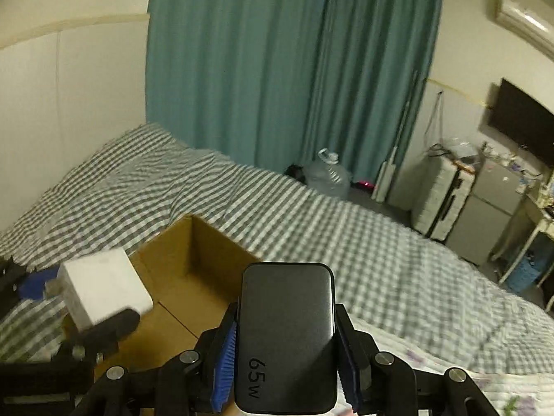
The dark case is at a depth of 4 inches.
